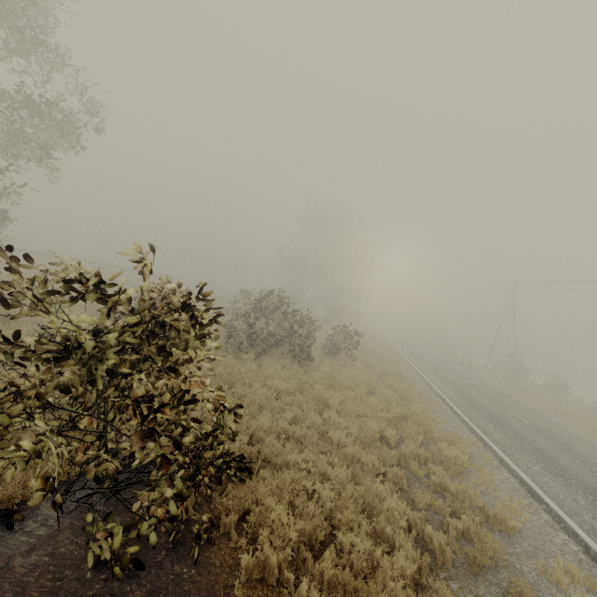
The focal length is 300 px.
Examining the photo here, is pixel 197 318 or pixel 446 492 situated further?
pixel 446 492

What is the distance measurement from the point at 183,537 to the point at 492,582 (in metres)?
4.88

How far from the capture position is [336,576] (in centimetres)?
408

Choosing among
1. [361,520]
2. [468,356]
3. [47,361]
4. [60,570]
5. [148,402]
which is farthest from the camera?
[468,356]

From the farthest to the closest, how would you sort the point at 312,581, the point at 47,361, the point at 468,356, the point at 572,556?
the point at 468,356, the point at 572,556, the point at 312,581, the point at 47,361

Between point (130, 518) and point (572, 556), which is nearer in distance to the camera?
point (130, 518)

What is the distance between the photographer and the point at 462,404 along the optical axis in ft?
50.1

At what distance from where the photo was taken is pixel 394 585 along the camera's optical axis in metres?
4.04

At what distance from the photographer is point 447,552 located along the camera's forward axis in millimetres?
4867

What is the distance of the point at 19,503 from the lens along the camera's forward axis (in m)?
4.23

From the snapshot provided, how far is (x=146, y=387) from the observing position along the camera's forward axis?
11.2ft

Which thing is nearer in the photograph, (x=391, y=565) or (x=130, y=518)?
(x=391, y=565)

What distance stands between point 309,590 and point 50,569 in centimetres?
309

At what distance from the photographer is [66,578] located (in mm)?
3465

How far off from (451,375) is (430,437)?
15805mm

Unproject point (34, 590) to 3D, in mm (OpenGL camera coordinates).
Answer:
(-2902, -3209, -3275)

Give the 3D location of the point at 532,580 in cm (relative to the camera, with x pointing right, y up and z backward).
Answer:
(389, -470, -497)

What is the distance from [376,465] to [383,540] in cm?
177

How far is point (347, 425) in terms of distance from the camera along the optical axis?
9109 millimetres

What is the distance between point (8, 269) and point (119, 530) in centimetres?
311

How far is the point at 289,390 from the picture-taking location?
1062 centimetres
